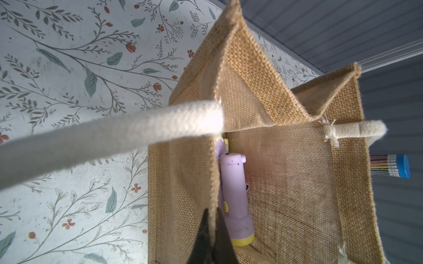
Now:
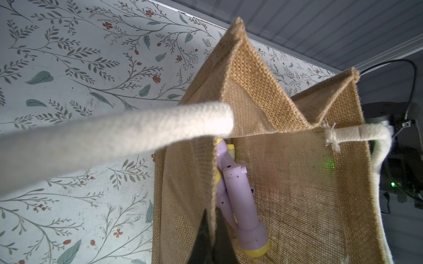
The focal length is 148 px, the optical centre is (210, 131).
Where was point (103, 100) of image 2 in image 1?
[56, 62]
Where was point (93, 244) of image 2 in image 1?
[33, 237]
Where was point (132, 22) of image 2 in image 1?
out of view
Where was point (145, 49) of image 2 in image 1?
[118, 9]
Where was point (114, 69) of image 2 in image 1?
[75, 25]
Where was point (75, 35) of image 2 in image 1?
out of view
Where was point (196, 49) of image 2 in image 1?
[182, 22]
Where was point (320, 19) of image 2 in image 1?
[313, 14]
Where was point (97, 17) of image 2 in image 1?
out of view
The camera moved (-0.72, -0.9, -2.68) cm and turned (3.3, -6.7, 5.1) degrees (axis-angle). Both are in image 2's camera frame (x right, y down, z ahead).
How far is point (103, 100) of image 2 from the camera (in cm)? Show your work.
Same point in image 1: (56, 62)
Lens distortion: small
Corrected for the turn = (56, 62) rotated by (-3.3, 6.7, -5.1) degrees = (87, 90)
Shift in x = 87 - 103 = -16 px
Pixels from centre = 87 - 210 = -123 px
Depth = (focal length * move right - pixels from centre * move ahead) / shift = (148 * (-0.72) - (-123) * (-2.68)) / (-16) = (-106.56 - 329.64) / (-16) = -436.2 / (-16) = 27.3 cm
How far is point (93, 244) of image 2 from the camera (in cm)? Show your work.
Same point in image 1: (33, 237)
Lens distortion: small, but non-square pixels can throw off triangulation
Depth by eye ≈ 22.7 cm
